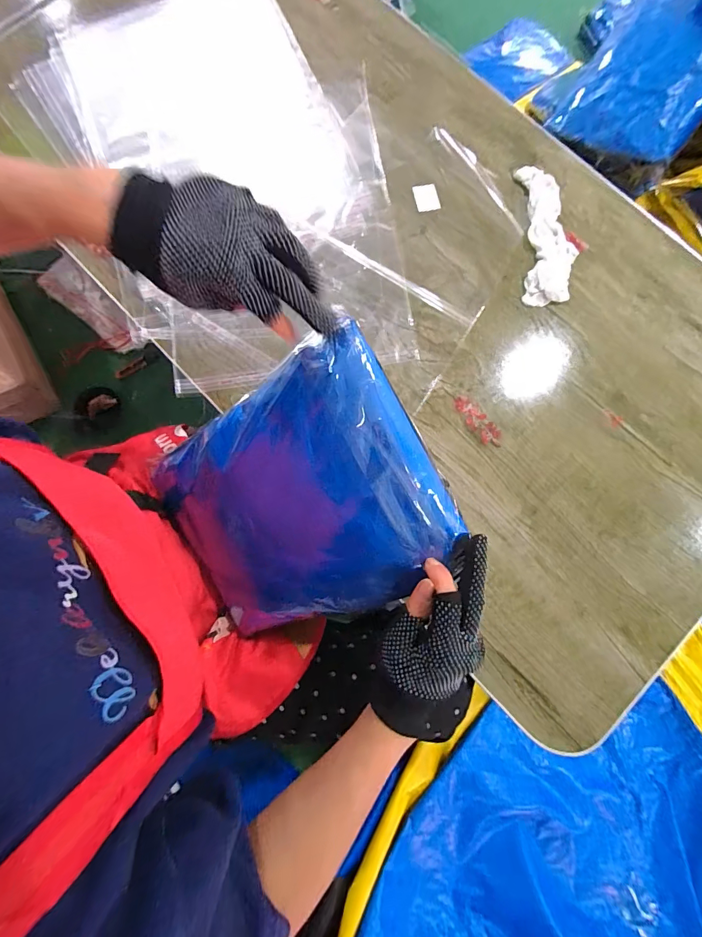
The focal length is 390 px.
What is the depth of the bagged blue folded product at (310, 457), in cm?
39.3
